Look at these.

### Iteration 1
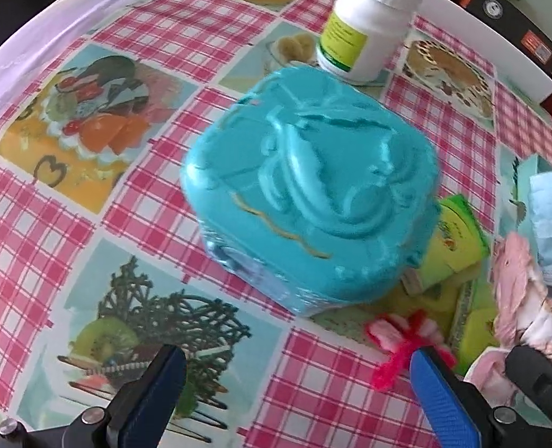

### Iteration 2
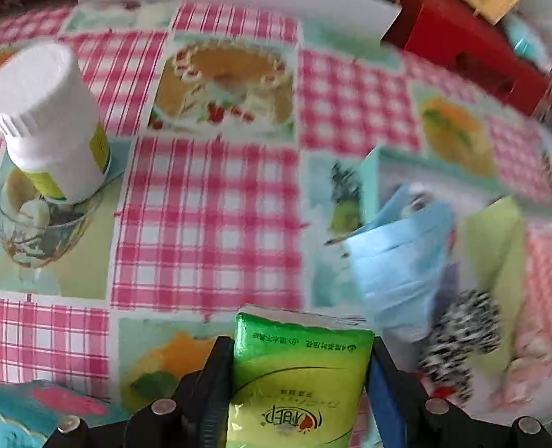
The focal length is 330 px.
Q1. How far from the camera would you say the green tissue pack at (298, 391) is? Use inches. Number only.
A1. 3.6

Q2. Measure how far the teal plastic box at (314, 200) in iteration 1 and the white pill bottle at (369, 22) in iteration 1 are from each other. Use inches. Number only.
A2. 6.9

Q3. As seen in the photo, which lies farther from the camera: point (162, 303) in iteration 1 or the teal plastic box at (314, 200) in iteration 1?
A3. point (162, 303) in iteration 1

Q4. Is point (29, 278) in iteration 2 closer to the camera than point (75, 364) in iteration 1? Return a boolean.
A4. False

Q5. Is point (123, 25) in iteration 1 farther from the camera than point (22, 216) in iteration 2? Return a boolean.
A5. True

